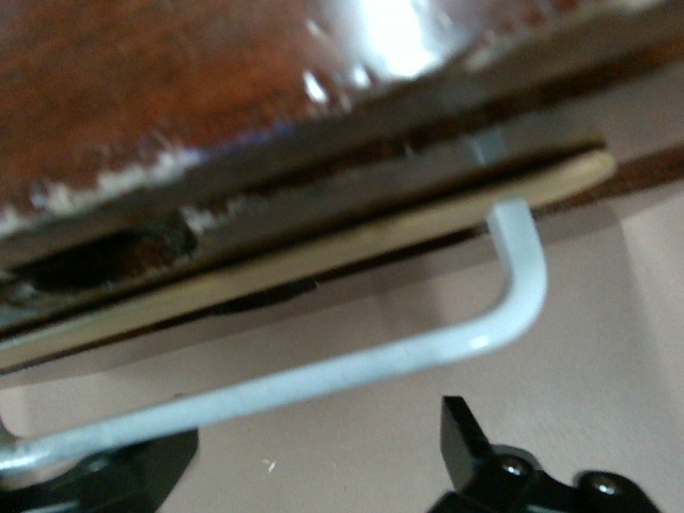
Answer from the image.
1. Which way is the drawer at (321, 251) from the fingertips, left or right, and how far?
5 mm right.
2. In the wrist camera image, what side-to-side and up-down translation aligns the tool tip with the white handle at (429, 354)?
30 mm right; 47 mm up.
